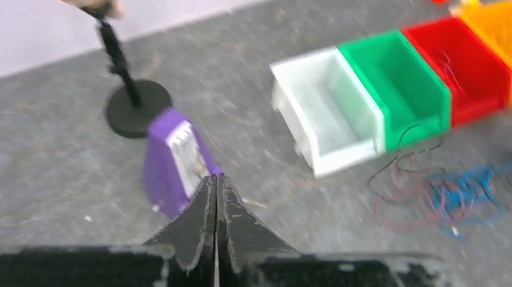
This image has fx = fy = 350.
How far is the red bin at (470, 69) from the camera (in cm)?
60.2
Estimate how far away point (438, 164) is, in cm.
55.9
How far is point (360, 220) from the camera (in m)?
0.515
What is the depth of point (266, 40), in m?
0.691
